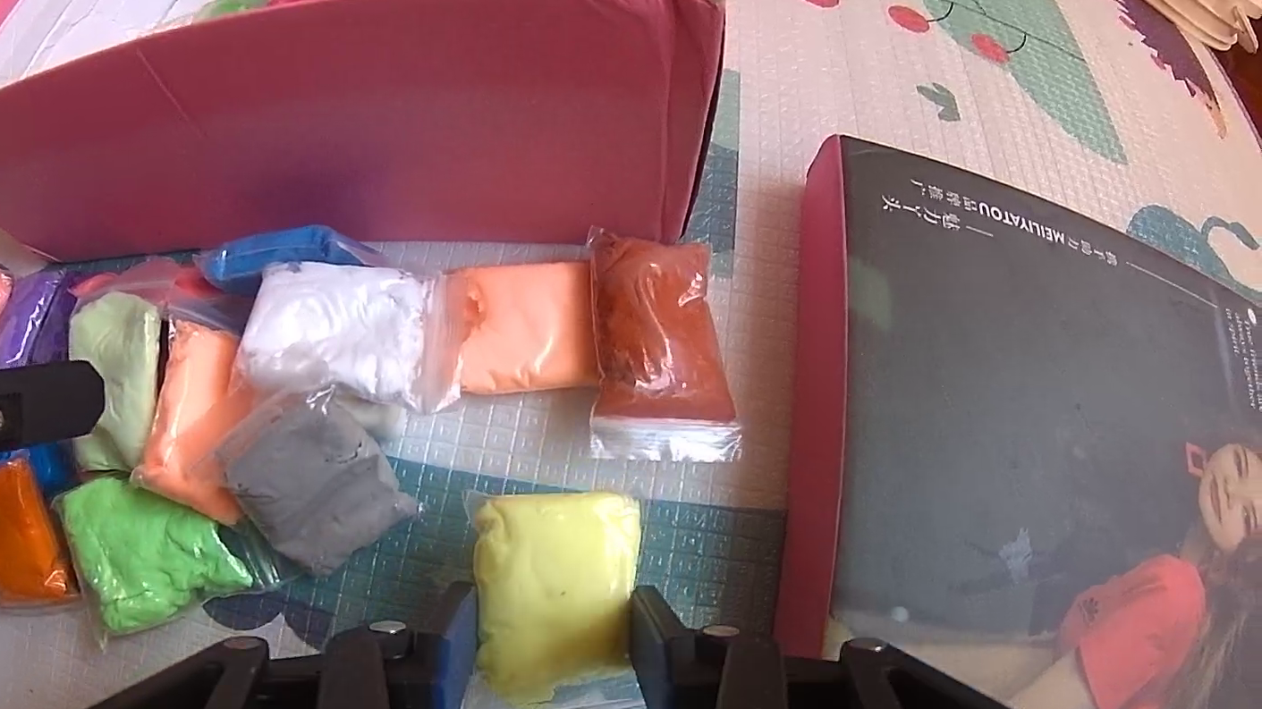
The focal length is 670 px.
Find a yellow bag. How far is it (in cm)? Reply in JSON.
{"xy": [556, 586], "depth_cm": 14.2}
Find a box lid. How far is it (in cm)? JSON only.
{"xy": [1039, 425], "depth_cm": 16.6}
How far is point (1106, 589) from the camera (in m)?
0.15
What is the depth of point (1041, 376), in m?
0.17
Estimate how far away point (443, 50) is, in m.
0.14
